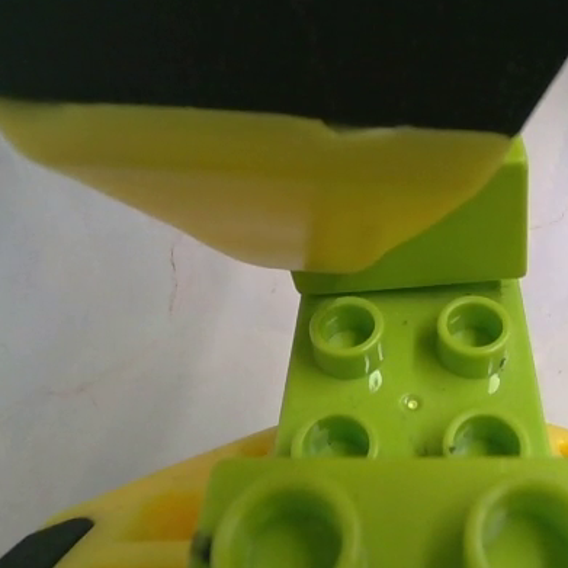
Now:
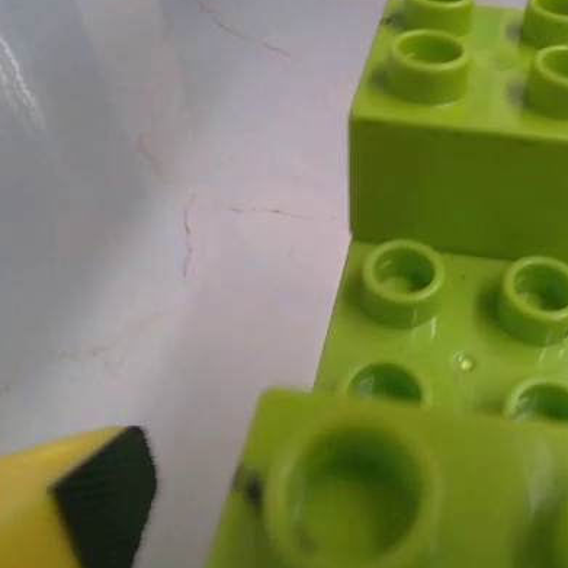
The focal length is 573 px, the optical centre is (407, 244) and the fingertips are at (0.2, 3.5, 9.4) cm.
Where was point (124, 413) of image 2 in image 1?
[108, 449]
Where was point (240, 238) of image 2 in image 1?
[224, 274]
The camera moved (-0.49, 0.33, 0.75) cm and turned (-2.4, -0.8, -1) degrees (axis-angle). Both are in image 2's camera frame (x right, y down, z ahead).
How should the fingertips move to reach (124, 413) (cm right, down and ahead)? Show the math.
Match in image 1: (108, 449)
Lens distortion: small
Corrected for the turn = (108, 449) rotated by (2.4, 0.8, 1) degrees = (119, 416)
Shift in x = 119 - 124 = -5 px, too small to triangulate
Depth by eye ~ 16.7 cm
Right of the camera = (x - centre x) * depth / focal length = (124 - 407) * 16.7 / 573 = -8.2 cm
Down from the camera = (y - centre y) * depth / focal length = (413 - 244) * 16.7 / 573 = 4.9 cm
From the fingertips = (right, down, depth) - fingertips = (-8.2, 4.9, 16.7) - (0.2, 3.5, 9.4) = (-8.4, 1.4, 7.3) cm
Between the fingers? no
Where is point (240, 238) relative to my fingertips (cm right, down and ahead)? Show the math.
Match in image 1: (224, 274)
Lens distortion: small
Corrected for the turn = (224, 274) rotated by (2.4, 0.8, 1) degrees = (233, 247)
Shift in y = 247 - 238 = 9 px, too small to triangulate
Depth by eye ~ 21.8 cm
Right of the camera = (x - centre x) * depth / focal length = (240 - 407) * 21.8 / 573 = -6.4 cm
Down from the camera = (y - centre y) * depth / focal length = (238 - 244) * 21.8 / 573 = -0.2 cm
From the fingertips = (right, down, depth) - fingertips = (-6.4, -0.2, 21.8) - (0.2, 3.5, 9.4) = (-6.6, -3.7, 12.4) cm
Between the fingers? no
